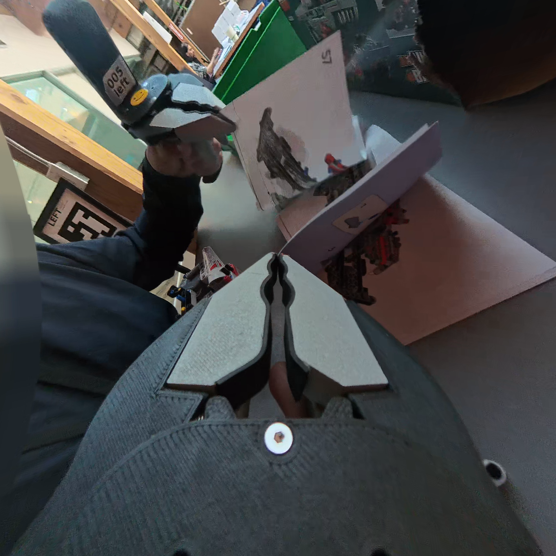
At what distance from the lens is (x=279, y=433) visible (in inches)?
2.04

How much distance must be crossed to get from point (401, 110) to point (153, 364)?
295 millimetres

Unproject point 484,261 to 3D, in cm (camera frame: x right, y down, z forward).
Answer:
(11.6, -0.9, 13.0)

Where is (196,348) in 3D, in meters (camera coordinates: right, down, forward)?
(-0.026, 0.022, 0.074)

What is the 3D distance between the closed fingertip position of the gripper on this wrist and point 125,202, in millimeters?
1204

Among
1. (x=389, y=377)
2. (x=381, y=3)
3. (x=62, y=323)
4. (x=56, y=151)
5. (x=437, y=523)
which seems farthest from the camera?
(x=56, y=151)

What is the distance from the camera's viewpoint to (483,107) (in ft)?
0.561

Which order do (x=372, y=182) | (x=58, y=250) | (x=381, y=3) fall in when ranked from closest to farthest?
1. (x=372, y=182)
2. (x=381, y=3)
3. (x=58, y=250)

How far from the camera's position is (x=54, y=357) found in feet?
0.853

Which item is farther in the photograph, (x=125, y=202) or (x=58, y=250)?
(x=125, y=202)

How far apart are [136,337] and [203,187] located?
0.473m

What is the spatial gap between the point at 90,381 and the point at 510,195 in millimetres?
409

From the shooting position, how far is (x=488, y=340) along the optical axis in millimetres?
116

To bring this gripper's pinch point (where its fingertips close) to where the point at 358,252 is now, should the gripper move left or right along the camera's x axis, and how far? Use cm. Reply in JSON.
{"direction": "right", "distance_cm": 6.6}

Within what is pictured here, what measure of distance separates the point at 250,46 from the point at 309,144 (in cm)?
54.3

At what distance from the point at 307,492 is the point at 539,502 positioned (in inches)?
4.42

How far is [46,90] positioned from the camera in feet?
11.006

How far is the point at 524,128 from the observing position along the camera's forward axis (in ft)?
0.477

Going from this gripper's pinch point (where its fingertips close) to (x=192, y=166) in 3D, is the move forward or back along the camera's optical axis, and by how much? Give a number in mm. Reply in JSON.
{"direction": "forward", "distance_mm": 153}

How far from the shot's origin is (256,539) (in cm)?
3.8

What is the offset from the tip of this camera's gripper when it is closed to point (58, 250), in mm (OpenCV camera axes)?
(-331, -27, 199)

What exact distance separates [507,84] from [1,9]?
251.80 inches

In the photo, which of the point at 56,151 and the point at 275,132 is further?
the point at 56,151

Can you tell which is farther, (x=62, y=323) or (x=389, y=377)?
(x=62, y=323)

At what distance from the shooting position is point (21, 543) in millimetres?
40

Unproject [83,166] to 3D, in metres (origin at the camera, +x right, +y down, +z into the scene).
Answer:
(-0.791, -0.451, 0.947)

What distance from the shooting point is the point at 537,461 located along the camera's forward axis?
0.091 metres
